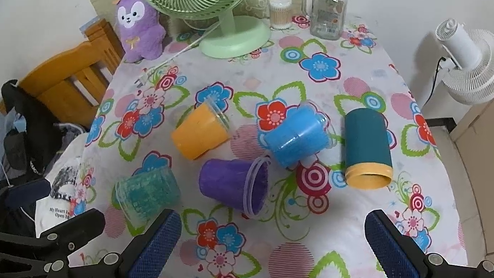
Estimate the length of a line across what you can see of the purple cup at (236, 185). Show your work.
True size: about 9.3 cm
Edge pixels: (198, 183), (268, 187)
Size in the image = sqrt((268 - 198)^2 + (187 - 183)^2) = 70 px
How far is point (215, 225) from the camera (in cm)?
28.9
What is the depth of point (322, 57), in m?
0.441
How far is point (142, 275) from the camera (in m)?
0.066
